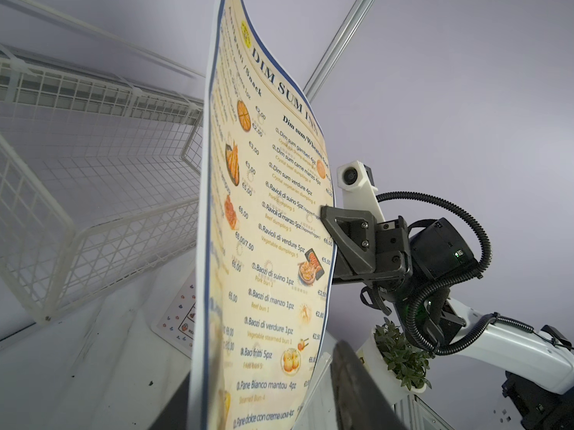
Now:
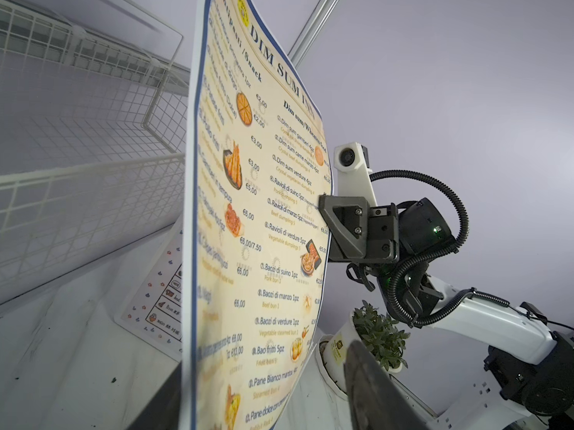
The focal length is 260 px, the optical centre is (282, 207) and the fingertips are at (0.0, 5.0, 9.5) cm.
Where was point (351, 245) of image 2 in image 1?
[358, 257]
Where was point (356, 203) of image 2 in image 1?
[361, 216]
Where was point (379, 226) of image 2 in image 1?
[388, 239]
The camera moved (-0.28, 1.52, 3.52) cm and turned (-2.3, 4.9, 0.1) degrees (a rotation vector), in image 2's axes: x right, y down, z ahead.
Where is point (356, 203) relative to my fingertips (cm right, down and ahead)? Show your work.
In image 1: (361, 216)
Lens distortion: small, but non-square pixels can throw off triangulation
Depth ≈ 29.0 cm
Right of the camera = (x - centre x) × depth / focal length = (356 - 282) × 29.0 / 260 = 8.3 cm
Down from the camera = (y - centre y) × depth / focal length = (203 - 207) × 29.0 / 260 = -0.4 cm
From the fingertips = (right, down, depth) - fingertips = (8.3, -0.4, 29.0) - (0.0, 5.0, 9.5) = (8.3, -5.4, 19.5) cm
Between the fingers? no
